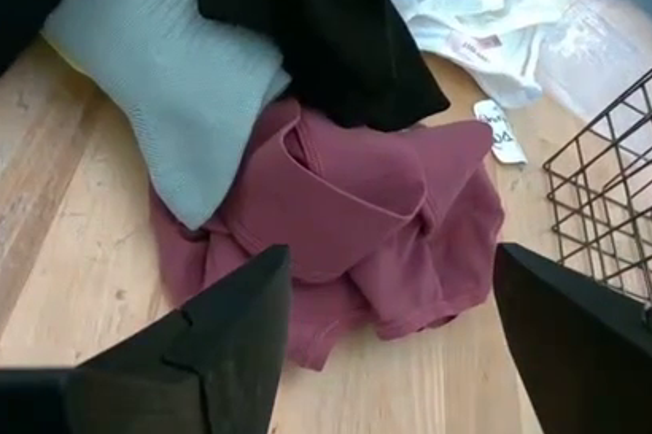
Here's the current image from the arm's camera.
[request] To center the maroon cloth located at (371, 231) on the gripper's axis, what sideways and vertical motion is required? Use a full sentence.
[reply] The gripper should go 1 mm to the right and 33 mm down.
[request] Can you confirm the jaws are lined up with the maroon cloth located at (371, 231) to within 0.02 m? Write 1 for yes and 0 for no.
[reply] 0
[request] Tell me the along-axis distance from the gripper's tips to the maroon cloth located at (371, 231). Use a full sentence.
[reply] The maroon cloth located at (371, 231) lies ahead of the gripper tips, along the gripper axis, by 79 mm.
